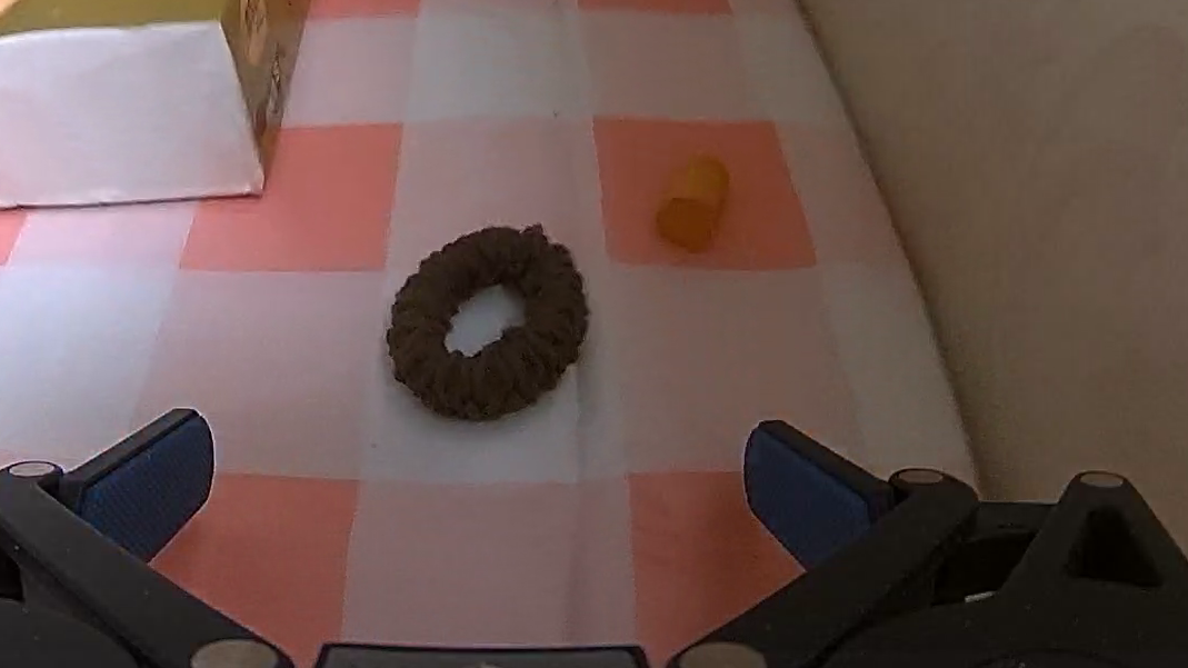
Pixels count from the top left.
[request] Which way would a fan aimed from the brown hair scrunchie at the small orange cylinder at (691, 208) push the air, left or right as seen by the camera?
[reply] right
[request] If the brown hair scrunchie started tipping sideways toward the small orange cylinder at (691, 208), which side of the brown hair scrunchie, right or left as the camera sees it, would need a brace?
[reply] right
